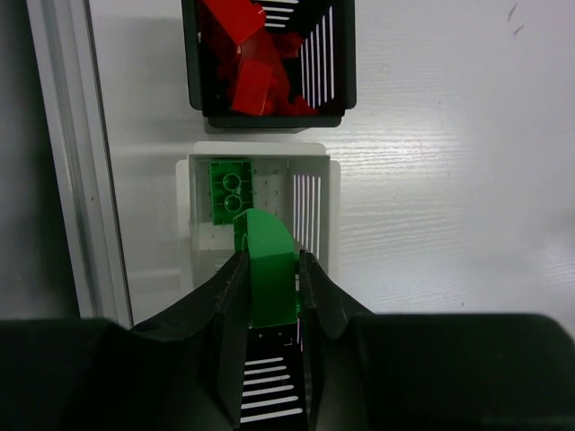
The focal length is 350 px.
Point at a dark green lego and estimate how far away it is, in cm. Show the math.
Position in the image: (270, 274)
Edges: (262, 210), (279, 325)
Apparent span = √((279 − 262)² + (325 − 210)²) = 116 px
Physical span ≈ 5.0 cm
Depth = focal length × physical span ÷ apparent span = 350 × 5.0 ÷ 116 = 15.1 cm
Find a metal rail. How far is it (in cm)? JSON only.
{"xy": [82, 180], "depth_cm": 28.9}
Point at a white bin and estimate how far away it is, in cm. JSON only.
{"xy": [310, 157], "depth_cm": 20.0}
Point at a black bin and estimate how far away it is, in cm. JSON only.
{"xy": [346, 54], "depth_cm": 18.2}
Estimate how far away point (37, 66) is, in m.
0.277
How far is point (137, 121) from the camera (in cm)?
26.0
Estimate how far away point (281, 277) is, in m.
0.141
